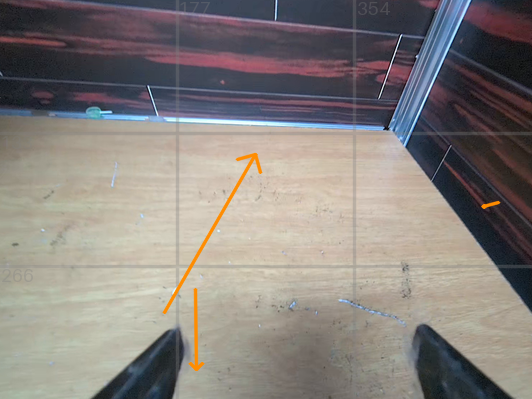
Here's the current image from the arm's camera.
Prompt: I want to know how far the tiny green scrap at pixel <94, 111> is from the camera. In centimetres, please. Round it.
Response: The distance between the lens and the tiny green scrap at pixel <94, 111> is 50 centimetres.

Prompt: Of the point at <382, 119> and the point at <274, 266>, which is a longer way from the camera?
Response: Of the two, the point at <382, 119> and the point at <274, 266>, the farther is the point at <382, 119>.

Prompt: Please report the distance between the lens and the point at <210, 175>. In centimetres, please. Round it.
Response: The distance from the camera to the point at <210, 175> is 37 centimetres.

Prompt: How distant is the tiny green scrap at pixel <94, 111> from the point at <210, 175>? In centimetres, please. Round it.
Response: The estimated distance from the tiny green scrap at pixel <94, 111> to the point at <210, 175> is 31 centimetres.

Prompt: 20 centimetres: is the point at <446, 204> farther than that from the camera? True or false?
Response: True.

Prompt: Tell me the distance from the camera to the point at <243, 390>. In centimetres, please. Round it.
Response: The range from the camera to the point at <243, 390> is 18 centimetres.

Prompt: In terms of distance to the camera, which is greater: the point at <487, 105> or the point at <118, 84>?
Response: Comparing the point at <487, 105> with the point at <118, 84>, the object at greater depth is the point at <118, 84>.

